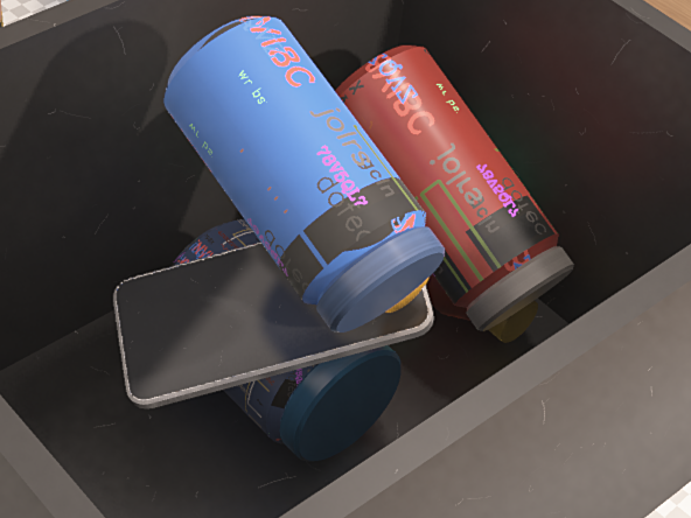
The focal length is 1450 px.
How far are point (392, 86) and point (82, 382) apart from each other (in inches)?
9.31

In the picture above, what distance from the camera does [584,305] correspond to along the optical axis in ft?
2.79

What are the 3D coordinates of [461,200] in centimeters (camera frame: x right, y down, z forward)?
(6.1, -3.1, 76.4)

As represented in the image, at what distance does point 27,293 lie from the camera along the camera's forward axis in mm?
779

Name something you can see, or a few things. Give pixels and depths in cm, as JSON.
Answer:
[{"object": "jar", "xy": [458, 186], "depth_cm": 76.5}, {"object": "phone", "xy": [234, 327], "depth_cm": 73.7}]

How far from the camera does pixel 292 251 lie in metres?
0.63

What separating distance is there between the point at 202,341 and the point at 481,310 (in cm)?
14.9

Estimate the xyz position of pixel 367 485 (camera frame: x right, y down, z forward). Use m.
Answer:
(0.008, 0.080, 0.510)

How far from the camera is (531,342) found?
855 millimetres

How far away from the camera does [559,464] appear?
626mm

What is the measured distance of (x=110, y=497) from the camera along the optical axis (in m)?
0.75

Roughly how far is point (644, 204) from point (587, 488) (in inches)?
6.83

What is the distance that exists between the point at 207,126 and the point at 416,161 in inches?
6.17

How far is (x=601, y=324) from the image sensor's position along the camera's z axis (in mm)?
574

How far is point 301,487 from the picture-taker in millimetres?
769
